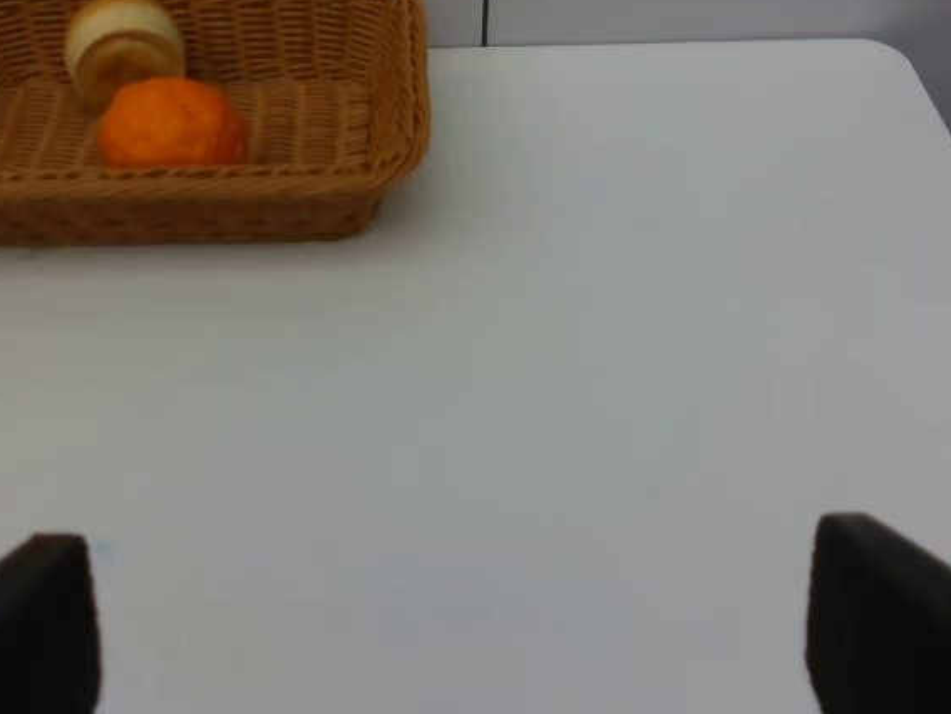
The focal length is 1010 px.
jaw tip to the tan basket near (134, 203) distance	411 mm.
